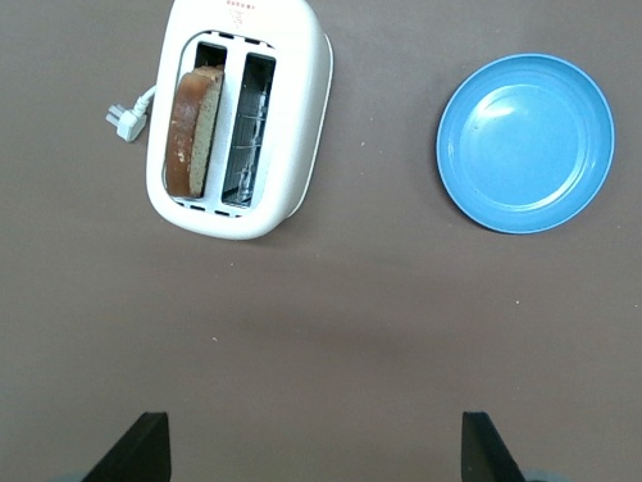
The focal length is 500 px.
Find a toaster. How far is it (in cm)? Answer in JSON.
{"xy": [244, 24], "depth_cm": 40.0}
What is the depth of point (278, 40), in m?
0.403
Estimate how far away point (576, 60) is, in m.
0.555
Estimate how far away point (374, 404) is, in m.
0.636
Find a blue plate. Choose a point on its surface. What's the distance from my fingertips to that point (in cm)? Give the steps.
Where the fingertips would meet: pixel (317, 422), depth ≈ 16.4 cm
Blue plate: pixel (526, 142), depth ≈ 56.3 cm
Forward = object depth − fingertip depth = 56.3 − 16.4 = 39.9 cm
Right of the fingertips ≈ 21.2 cm
Down from the fingertips ≈ -16.7 cm
Distance = √(forward² + right² + down²) = √(39.9² + 21.2² + (-16.7)²) = 48.2 cm
